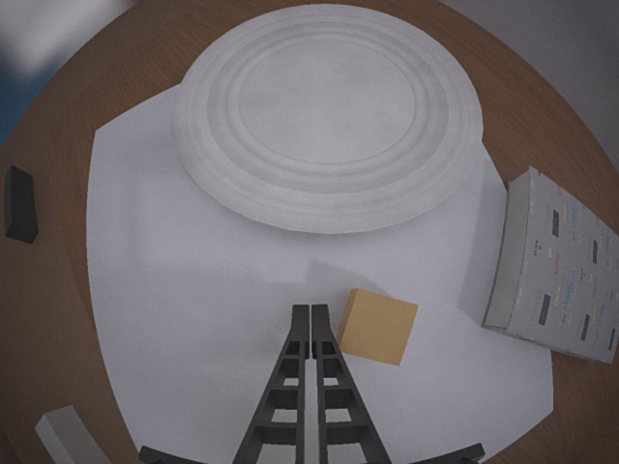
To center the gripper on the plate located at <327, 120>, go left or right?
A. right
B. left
A
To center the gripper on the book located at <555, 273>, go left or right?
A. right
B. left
A
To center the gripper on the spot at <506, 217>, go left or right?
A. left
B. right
B
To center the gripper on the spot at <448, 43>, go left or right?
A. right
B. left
A
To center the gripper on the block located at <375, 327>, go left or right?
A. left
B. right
B
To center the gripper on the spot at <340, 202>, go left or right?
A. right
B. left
A
